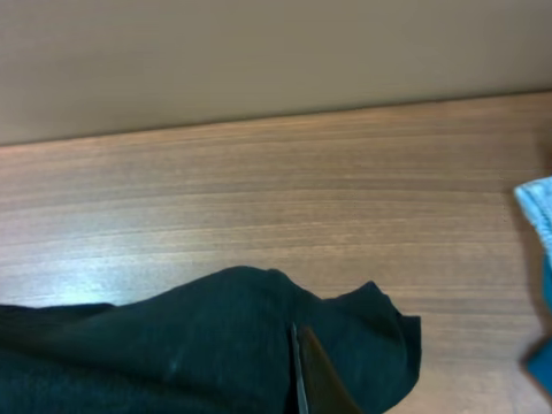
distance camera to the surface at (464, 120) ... 16.5 in
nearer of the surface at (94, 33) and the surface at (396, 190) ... the surface at (94, 33)
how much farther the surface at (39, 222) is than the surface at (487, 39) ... 4.9 in
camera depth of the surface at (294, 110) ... 17.7 in
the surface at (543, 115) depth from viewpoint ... 15.9 in
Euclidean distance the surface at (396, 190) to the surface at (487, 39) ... 6.5 in
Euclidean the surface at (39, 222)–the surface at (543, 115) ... 23.8 in
